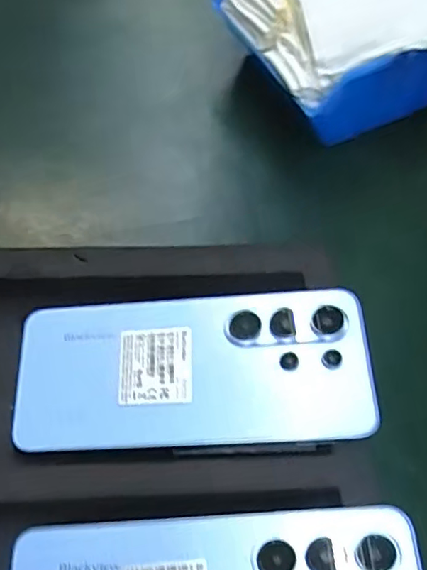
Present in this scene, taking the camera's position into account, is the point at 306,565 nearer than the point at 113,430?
Yes

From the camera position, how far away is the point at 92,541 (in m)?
0.23

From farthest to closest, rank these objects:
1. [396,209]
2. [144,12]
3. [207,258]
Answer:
[144,12] → [396,209] → [207,258]

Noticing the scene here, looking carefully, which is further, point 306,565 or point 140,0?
point 140,0

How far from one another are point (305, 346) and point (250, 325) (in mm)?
29

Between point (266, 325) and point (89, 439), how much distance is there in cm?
10.2

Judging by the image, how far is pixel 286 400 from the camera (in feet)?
0.85

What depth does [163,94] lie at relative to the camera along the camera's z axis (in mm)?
426

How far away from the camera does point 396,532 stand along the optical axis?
0.22 metres

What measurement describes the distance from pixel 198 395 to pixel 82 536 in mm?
82

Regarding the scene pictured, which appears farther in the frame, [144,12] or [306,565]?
[144,12]

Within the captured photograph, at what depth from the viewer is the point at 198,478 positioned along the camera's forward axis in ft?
0.79

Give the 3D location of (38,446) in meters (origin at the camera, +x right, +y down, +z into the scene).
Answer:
(-0.082, 0.076, 0.252)

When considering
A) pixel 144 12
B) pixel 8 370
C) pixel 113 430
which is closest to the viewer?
pixel 113 430

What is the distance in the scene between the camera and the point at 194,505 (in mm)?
235

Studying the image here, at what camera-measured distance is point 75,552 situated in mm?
226

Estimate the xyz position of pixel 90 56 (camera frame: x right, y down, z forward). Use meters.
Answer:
(-0.091, -0.162, 0.440)

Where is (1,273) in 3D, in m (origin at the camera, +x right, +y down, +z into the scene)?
(-0.110, -0.004, 0.294)

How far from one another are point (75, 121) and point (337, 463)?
11.44 inches

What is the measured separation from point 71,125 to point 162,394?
226 mm

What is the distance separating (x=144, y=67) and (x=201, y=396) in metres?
0.27

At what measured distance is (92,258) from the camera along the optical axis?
302 millimetres

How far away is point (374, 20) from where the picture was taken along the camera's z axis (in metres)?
0.37
